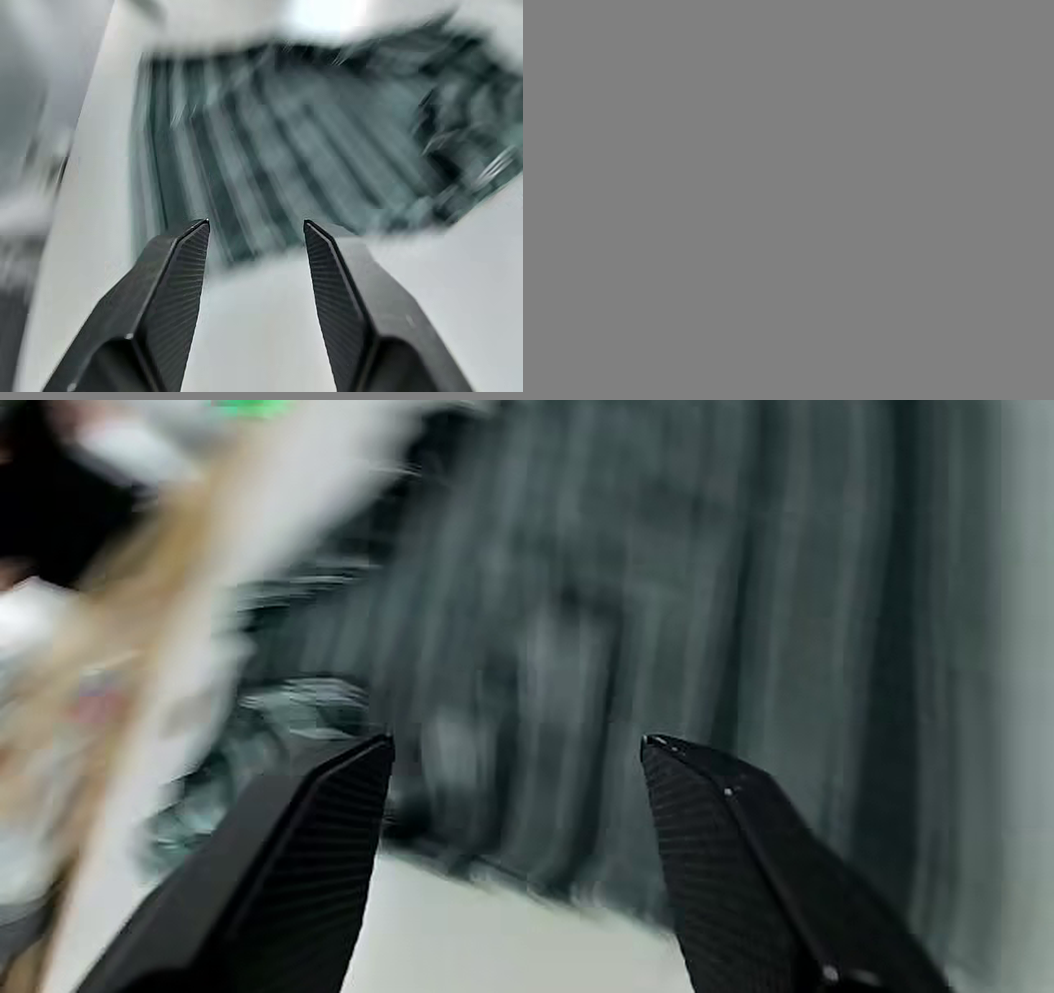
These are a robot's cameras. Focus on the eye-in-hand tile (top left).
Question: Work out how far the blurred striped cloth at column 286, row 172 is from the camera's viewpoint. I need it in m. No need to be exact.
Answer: 0.23 metres

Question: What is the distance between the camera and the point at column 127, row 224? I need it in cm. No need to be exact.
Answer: 20 centimetres

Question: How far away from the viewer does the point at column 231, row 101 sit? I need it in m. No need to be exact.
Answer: 0.29 metres

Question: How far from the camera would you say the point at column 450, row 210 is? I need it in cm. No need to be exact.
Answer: 20 centimetres

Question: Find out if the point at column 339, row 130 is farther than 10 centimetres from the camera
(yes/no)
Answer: yes

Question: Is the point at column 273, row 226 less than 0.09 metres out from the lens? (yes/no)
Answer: no

